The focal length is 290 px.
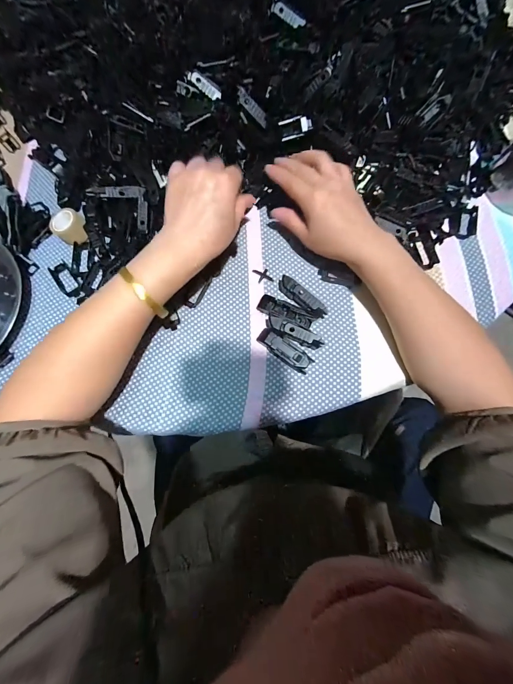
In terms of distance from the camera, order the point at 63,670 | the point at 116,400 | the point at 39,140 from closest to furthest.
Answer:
the point at 63,670, the point at 116,400, the point at 39,140

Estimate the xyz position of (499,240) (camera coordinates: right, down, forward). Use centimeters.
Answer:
(30.3, -12.7, 36.7)

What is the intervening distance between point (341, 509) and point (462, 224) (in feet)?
1.226

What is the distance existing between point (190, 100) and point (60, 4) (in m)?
0.287

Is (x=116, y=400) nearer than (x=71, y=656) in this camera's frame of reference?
No

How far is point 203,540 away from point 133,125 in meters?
0.471

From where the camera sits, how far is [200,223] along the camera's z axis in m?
0.259

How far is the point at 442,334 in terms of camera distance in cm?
28.0

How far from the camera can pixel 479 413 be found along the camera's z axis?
10.87 inches

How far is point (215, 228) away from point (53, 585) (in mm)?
277

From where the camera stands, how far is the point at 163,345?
1.097 ft

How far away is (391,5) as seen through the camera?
1.241ft

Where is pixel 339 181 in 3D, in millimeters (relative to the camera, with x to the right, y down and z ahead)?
(88, -172, 309)

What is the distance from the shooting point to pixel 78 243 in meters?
0.358

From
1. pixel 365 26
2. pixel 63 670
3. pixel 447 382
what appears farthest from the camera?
pixel 365 26

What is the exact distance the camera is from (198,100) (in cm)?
33.5

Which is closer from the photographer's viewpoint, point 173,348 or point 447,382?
point 447,382

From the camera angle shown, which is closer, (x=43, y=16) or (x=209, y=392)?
(x=209, y=392)

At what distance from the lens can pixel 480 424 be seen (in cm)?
26.1

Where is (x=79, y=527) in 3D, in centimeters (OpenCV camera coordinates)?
(-11.5, 11.9, 18.4)

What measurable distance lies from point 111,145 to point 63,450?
36.6cm

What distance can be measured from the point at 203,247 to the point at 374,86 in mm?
307

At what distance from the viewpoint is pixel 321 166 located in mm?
307
